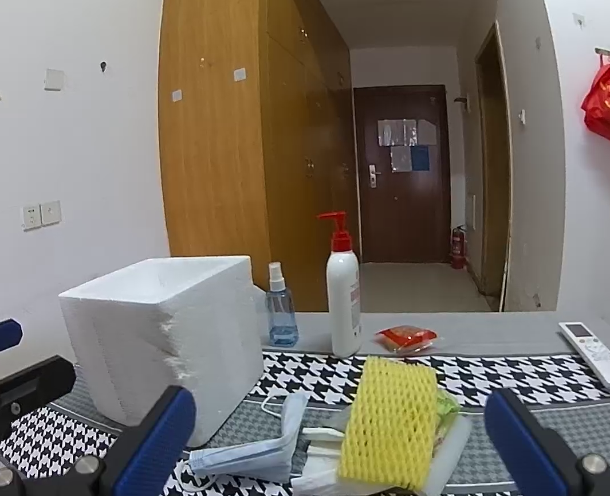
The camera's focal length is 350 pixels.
Question: Check if the spot at (435, 152) is closer to camera than the spot at (371, 295). (Y/N)
Answer: N

Question: Quick one: depth of the spot at (492, 55) in cm? No need to be exact. Write numbers in words.
Answer: One hundred ninety-seven centimetres

Question: What depth would a depth sensor at the camera report for the spot at (382, 47) in cm? No need to be exact. Write numbers in words.
Answer: Three hundred forty-eight centimetres

Question: Which is at less depth: the spot at (468, 93) or the spot at (514, 91)?
Answer: The spot at (514, 91)

Question: the depth at the spot at (353, 19) in cm? No need to be exact. Write numbers in words.
Answer: Two hundred seventy-nine centimetres

Question: Distance between the spot at (514, 91) and the spot at (353, 19) please
[cm] No need to be exact. Write numbers in words.
Answer: One hundred ninety-one centimetres

Question: How far from the spot at (492, 55) is the spot at (371, 295) in cm? No need to be exact. Write numbers in words.
Answer: Two hundred seventeen centimetres

Question: How distant is the spot at (382, 47) from the spot at (435, 152) in cm? No need to be exact. Write numbers in words.
Answer: One hundred thirty-eight centimetres

